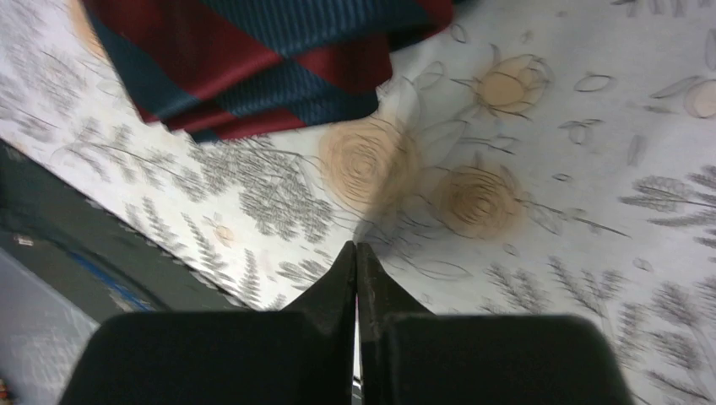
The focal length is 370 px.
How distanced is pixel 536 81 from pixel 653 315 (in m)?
0.083

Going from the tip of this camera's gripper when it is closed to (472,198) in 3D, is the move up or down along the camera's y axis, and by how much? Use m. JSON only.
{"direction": "up", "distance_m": 0.021}

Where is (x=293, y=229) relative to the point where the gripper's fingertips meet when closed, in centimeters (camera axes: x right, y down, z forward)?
(-3.0, -0.8, 1.5)

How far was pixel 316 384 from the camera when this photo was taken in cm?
4.3

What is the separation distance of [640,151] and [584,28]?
0.121ft

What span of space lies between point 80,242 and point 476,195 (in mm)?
269

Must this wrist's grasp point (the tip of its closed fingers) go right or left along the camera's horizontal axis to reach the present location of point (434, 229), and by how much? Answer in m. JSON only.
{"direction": "right", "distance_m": 0.028}

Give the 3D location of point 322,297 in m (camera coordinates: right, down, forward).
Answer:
(-0.010, 0.022, 0.088)

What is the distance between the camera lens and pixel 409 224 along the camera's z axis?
139 millimetres

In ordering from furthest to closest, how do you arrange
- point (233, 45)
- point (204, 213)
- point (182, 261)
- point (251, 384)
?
point (182, 261), point (204, 213), point (233, 45), point (251, 384)

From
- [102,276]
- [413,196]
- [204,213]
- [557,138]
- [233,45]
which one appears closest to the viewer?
[233,45]

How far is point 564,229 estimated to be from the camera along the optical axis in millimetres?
116

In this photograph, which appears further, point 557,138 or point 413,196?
point 413,196

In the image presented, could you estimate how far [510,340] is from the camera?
32mm

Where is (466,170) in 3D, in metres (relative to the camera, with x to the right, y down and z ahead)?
(0.035, -0.012, 0.122)

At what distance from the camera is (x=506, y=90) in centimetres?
10.8

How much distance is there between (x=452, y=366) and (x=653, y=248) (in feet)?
0.362

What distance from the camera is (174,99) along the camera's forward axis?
0.087 metres

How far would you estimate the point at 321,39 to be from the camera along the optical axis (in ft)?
0.214

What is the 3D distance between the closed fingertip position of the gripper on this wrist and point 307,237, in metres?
0.027

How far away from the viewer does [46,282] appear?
0.972ft

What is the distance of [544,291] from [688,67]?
0.249ft

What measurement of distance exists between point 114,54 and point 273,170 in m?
0.075

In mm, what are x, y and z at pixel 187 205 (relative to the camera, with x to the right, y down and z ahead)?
(-90, -1, 189)

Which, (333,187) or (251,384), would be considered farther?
(333,187)

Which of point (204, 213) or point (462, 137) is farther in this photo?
point (204, 213)

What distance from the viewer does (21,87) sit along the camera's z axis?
21.4 cm
